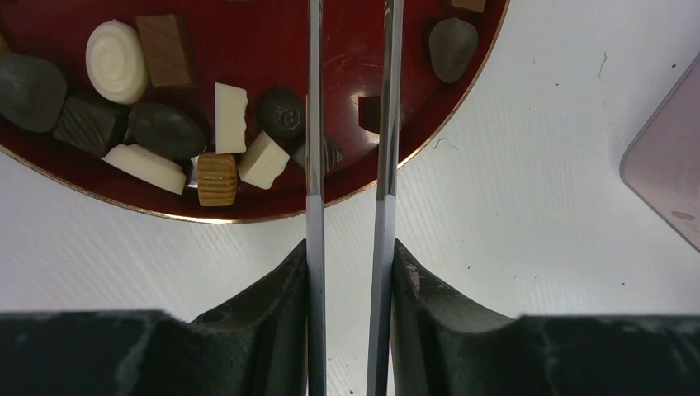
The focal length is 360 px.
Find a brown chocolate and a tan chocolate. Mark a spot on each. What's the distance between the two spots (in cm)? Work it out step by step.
Brown chocolate: at (168, 54), depth ≈ 17.2 cm
Tan chocolate: at (217, 176), depth ≈ 18.6 cm
Gap in the image plane ≈ 6.2 cm
Depth gap = 18.6 - 17.2 = 1.4 cm
Distance = √(gap in the image plane² + depth gap²) = √(6.2² + 1.4²) = 6.4 cm
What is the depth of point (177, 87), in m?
0.180
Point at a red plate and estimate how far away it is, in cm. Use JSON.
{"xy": [248, 35], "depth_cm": 19.2}
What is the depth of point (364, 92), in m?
0.216
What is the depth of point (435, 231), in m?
0.262
